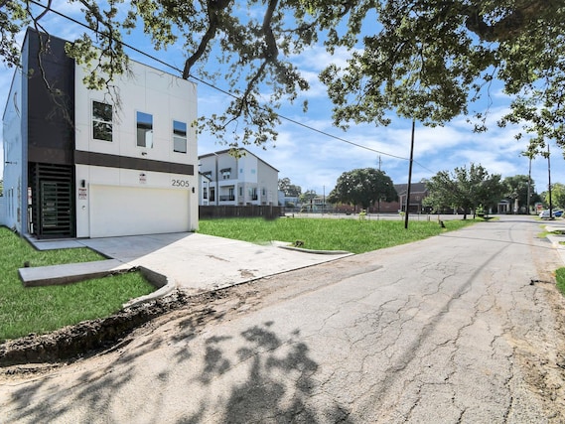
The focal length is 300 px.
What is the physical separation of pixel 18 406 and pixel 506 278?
28.4 ft

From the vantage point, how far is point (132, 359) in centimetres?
335

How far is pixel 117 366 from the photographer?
3.22 m

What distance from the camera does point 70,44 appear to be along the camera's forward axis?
708 centimetres

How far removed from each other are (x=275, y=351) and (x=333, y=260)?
5850 mm

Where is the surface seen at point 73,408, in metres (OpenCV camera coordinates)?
(-1.73, 1.63, 2.48)

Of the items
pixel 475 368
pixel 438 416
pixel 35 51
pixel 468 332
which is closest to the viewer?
pixel 438 416

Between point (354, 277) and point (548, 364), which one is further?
point (354, 277)

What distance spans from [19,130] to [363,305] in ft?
50.7

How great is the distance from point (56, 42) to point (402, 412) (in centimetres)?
1637

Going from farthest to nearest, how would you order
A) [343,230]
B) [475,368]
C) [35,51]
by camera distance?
[343,230], [35,51], [475,368]

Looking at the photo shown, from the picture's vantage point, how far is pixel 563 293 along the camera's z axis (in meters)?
5.88

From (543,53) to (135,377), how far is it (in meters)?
9.31

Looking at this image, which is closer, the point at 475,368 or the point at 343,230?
the point at 475,368

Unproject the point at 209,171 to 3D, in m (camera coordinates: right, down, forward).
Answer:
(-12.31, -6.81, 50.47)

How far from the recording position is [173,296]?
5.51 m

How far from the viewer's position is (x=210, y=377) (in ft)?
9.46

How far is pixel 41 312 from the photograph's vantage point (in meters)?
4.49

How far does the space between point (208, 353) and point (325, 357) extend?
1.30 m

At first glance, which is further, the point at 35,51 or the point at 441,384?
the point at 35,51

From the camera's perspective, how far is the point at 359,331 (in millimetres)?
3928

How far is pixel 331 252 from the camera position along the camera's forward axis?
9.97 m

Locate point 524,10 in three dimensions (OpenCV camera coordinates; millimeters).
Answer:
(3603, -3000, 4563)
